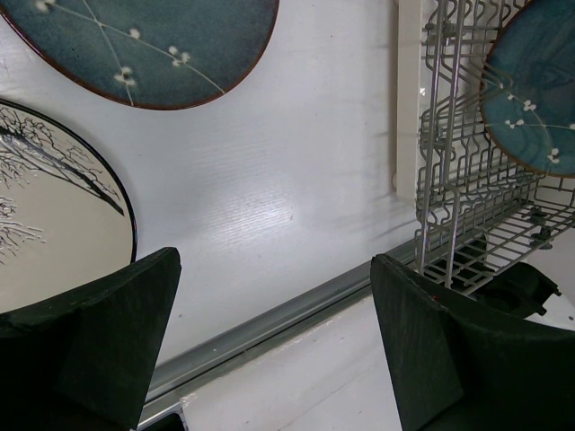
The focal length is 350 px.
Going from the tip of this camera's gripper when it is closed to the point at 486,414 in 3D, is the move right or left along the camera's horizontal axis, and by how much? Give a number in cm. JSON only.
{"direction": "right", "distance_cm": 4.4}

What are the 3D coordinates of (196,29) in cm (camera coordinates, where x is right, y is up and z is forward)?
(-7.5, 15.7, 28.9)

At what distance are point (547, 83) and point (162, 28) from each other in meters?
0.423

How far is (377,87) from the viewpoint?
1.412 feet

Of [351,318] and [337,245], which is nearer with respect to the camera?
[337,245]

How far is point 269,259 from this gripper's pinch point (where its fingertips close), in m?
0.263

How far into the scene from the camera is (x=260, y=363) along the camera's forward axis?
0.441 meters

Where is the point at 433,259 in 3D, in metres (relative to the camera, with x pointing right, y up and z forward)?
(0.244, -0.067, 0.588)

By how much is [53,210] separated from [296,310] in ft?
0.977

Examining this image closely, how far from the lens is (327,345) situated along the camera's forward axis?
1.654 ft

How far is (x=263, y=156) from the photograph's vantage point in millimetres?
368

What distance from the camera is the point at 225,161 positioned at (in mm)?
345

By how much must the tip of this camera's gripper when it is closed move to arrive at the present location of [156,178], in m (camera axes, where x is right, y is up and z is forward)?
(-0.110, 0.053, 0.163)

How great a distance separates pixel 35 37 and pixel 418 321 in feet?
0.932

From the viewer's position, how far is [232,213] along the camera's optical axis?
365 millimetres

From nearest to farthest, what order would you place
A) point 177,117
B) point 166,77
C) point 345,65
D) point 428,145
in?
point 166,77 → point 177,117 → point 345,65 → point 428,145

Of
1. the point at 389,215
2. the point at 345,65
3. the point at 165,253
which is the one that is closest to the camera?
the point at 165,253

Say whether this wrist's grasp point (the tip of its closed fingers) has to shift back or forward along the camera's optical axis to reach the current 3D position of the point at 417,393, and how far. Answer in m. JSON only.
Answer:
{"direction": "back", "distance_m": 0.054}

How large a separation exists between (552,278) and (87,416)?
952 mm

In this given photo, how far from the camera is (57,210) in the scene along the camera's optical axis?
10.62 inches

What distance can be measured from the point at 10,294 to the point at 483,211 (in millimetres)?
658

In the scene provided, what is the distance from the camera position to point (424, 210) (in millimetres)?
450

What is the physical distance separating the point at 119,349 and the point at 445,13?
0.451m

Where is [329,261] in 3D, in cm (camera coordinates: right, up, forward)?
(5.5, -5.7, 46.8)

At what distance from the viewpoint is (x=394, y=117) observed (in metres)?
0.461

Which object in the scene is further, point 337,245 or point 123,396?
point 337,245
